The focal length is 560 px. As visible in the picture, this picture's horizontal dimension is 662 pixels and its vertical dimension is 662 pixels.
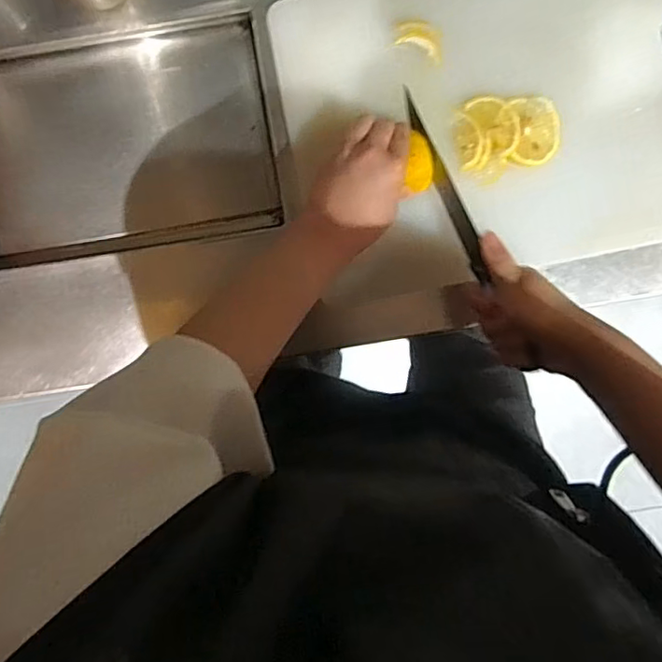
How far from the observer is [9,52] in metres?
0.536

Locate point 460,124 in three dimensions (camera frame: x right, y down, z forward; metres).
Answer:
(0.116, -0.190, 0.503)

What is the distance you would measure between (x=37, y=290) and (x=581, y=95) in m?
0.541

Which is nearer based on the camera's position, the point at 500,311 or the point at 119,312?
the point at 500,311

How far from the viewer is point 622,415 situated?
0.408m

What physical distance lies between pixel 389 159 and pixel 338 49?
0.145m

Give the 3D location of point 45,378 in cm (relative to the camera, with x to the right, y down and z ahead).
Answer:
(-27.6, 4.4, 52.0)

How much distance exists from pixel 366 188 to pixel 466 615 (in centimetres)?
29.3

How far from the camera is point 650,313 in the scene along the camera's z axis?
1.428 metres

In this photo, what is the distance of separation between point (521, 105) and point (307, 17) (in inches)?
8.26

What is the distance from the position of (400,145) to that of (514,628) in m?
0.348

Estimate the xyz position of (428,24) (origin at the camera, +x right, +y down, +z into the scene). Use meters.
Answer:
(0.087, -0.279, 0.490)

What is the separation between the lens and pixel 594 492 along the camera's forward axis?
0.452m

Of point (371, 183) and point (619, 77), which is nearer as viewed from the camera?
point (371, 183)

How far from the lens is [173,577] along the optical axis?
0.199 metres

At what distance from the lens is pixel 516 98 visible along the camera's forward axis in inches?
19.80

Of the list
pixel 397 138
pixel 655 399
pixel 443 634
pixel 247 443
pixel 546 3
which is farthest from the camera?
pixel 546 3

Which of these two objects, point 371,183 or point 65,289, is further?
point 65,289

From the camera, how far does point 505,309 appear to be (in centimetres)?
46.1

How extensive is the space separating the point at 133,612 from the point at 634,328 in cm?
145.2

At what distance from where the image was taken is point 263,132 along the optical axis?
53.3 cm

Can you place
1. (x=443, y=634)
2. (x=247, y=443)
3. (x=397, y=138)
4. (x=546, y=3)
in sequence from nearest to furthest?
(x=443, y=634) < (x=247, y=443) < (x=397, y=138) < (x=546, y=3)

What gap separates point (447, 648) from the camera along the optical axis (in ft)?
0.696
